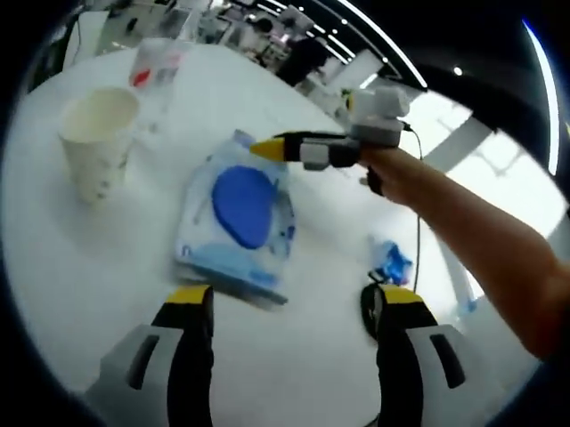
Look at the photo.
Checking: how far is the surface at x=442, y=128 from the surface at x=311, y=183? Answer in a sentence.
=> That's roughly 365.1 centimeters.
am i right that the surface at x=246, y=49 is further from camera than the surface at x=242, y=100
=> Yes
Of the surface at x=210, y=74 and the surface at x=346, y=276, which has the smaller depth? Tell me briefly.
=> Should be the surface at x=346, y=276.
What's nearer the camera in this picture, the surface at x=442, y=128 or the surface at x=311, y=183? Answer in a sentence.
=> The surface at x=311, y=183 is nearer.
